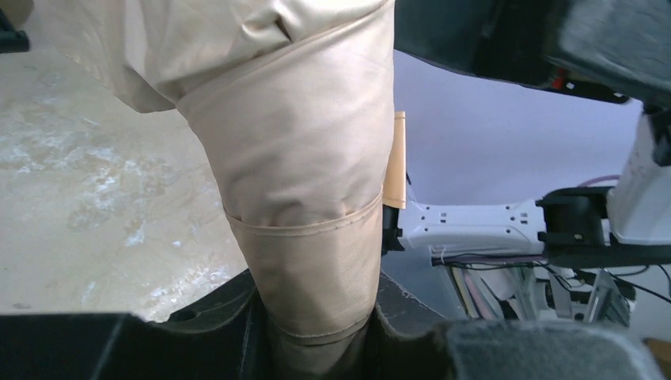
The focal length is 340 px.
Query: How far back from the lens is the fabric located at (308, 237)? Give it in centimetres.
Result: 7.0
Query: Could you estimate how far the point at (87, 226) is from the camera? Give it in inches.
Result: 14.1
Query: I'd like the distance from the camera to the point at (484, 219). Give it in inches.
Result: 18.1
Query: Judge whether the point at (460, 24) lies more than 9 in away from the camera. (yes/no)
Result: no
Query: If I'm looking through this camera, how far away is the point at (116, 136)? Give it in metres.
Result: 0.393
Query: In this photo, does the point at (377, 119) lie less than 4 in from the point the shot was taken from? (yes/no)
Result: yes
